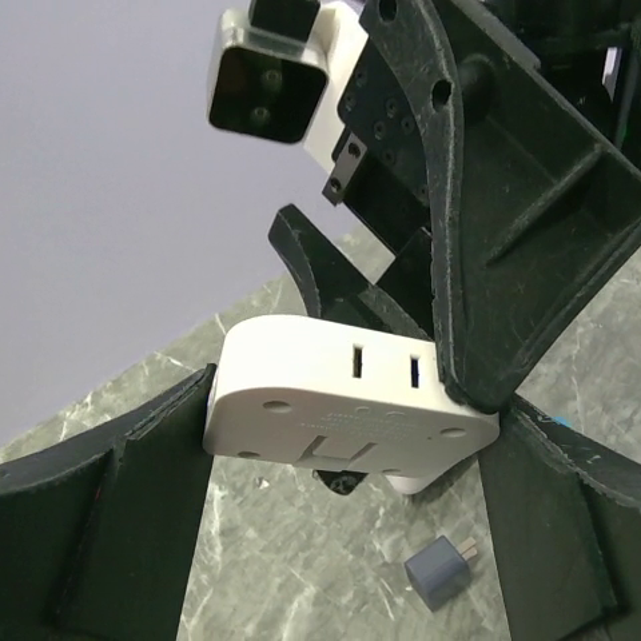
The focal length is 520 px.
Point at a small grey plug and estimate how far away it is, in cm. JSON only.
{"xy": [437, 570], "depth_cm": 33.3}
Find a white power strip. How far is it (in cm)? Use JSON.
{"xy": [318, 394], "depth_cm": 10.0}
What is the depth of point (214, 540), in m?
0.42
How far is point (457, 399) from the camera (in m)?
0.11
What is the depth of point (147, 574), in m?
0.10
